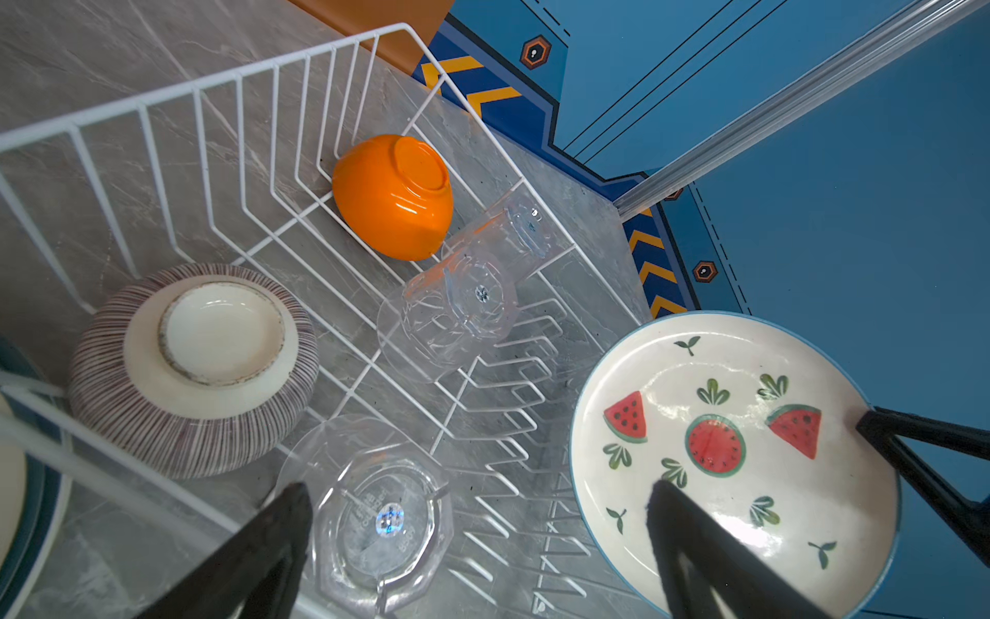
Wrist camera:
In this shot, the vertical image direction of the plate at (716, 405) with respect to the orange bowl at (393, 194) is down.
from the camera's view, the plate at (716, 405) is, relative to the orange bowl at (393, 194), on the right.
